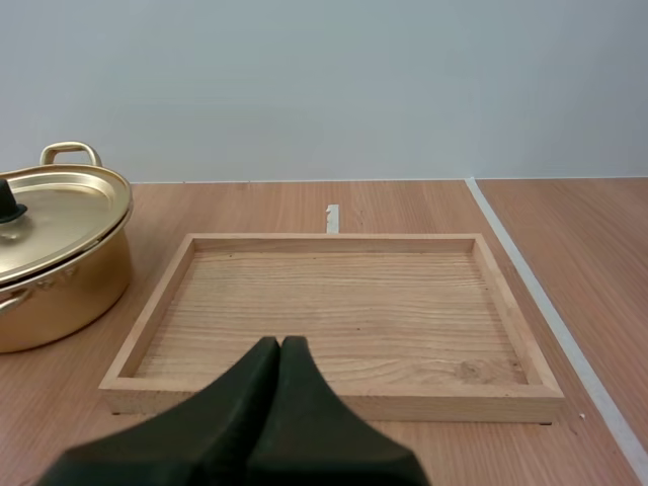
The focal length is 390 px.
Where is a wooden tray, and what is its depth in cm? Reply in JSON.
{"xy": [410, 319], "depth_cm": 28.2}
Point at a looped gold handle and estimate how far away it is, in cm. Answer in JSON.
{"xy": [51, 151], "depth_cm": 35.6}
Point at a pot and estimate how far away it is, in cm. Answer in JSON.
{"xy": [64, 213], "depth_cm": 29.0}
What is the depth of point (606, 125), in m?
0.432
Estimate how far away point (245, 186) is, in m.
0.478
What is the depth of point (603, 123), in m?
0.430
